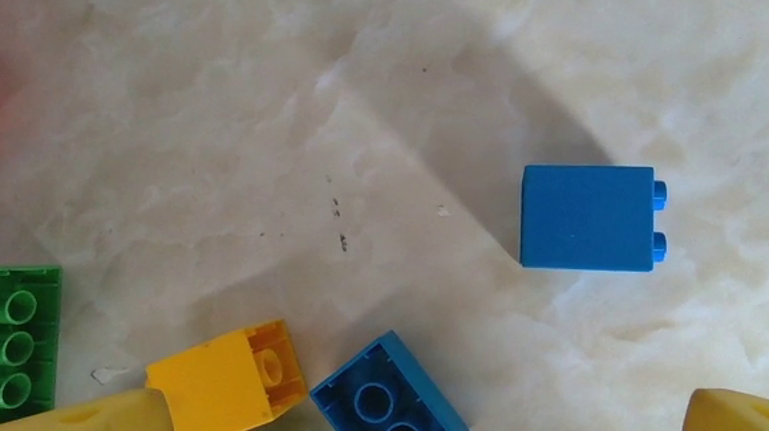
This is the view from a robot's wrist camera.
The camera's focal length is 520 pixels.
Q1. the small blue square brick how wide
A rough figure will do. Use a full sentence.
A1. The estimated width of the small blue square brick is 0.04 metres.

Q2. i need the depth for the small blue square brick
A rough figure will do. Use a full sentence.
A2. The small blue square brick is at a depth of 0.16 metres.

